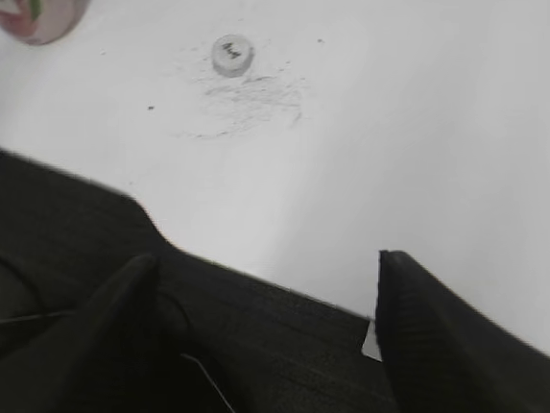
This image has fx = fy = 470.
How far is the surface at [343, 180] from where the picture was taken (centimeters)? Roughly is fine.
=> 33
Checking: how far is the surface at [289, 197] from my camera right now (centimeters)? Roughly is fine.
=> 32
How far away from the viewer does the surface at [284, 242] sit (centimeters)? Roughly is fine.
=> 32
Give the 3D distance separating the surface at [343, 180] and the surface at [88, 85]. (in centimeters) Roughly is fine.
=> 20
